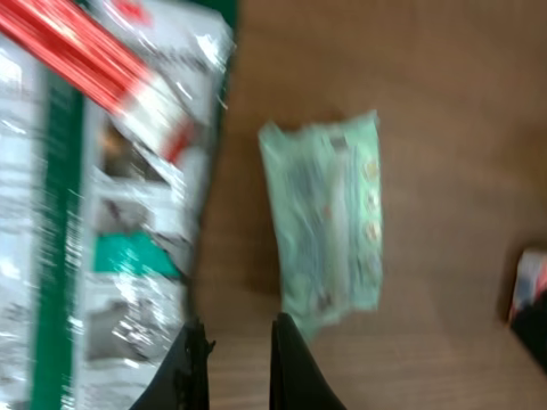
What is the remaining forward travel for the fingers to reach the light-green pouch @ (323, 158)? A rough figure will do. approximately 0.12m
gripper has to go right for the light-green pouch @ (323, 158)? Reply YES or NO. YES
